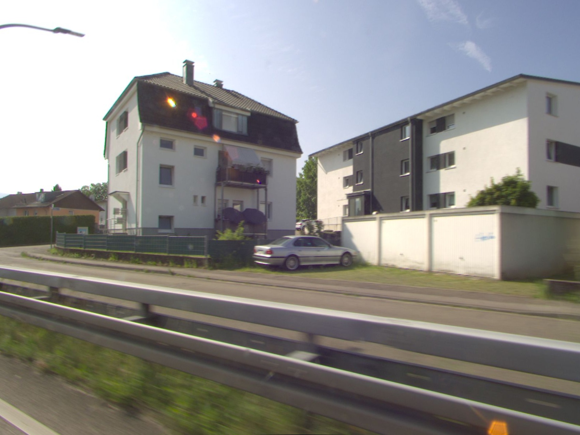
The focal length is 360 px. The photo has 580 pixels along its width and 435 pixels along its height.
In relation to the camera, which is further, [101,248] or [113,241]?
[101,248]

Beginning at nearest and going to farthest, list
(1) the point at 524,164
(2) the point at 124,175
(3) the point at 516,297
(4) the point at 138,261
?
(3) the point at 516,297 < (4) the point at 138,261 < (1) the point at 524,164 < (2) the point at 124,175

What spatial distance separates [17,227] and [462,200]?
4273 cm

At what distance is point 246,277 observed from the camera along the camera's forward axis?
1339 cm

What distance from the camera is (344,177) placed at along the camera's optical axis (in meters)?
37.4

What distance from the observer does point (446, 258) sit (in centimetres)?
1361

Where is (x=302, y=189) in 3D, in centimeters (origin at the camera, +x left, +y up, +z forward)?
(-226, 483, 6432)

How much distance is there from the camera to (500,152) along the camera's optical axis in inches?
879

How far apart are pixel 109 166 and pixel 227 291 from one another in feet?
79.5

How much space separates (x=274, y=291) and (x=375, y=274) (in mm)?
4757

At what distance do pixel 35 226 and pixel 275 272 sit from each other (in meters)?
34.7

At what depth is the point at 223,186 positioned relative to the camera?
23.8 m

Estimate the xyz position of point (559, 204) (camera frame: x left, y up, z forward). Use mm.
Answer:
(-17202, 790, 22280)

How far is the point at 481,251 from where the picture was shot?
487 inches

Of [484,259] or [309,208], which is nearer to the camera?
[484,259]

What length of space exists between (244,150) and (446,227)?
16.0 metres

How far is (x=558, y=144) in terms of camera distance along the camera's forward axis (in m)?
22.5

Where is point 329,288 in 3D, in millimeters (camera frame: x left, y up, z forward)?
(-1215, -2116, 10906)

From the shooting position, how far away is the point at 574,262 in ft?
45.6

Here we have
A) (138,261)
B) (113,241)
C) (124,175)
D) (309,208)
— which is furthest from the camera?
(309,208)

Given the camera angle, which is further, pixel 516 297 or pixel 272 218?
pixel 272 218

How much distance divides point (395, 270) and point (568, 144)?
17433 millimetres

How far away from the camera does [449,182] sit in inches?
1009
